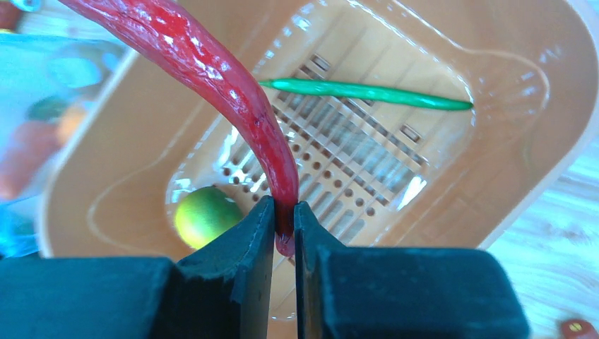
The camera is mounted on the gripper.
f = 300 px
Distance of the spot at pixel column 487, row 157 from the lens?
I'd estimate 26.5cm.
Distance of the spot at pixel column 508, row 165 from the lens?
I'd estimate 22.3cm.
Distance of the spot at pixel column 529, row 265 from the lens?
I'd estimate 31.9cm.
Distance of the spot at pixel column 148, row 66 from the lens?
I'd estimate 24.2cm.
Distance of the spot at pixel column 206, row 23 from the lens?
I'd estimate 25.6cm.
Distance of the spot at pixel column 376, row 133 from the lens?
I'd estimate 33.3cm.
